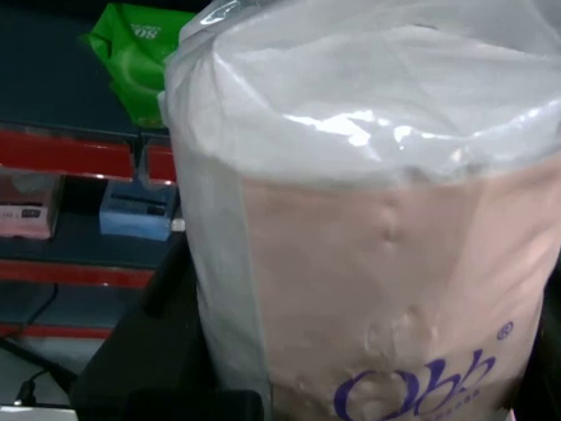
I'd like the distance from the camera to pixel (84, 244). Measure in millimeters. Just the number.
772
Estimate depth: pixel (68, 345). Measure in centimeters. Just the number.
113.4
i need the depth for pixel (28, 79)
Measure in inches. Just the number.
16.3
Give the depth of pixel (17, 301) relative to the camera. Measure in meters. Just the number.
1.087
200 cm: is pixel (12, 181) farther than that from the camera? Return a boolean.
false
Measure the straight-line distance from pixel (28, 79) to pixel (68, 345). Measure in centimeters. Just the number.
91.7
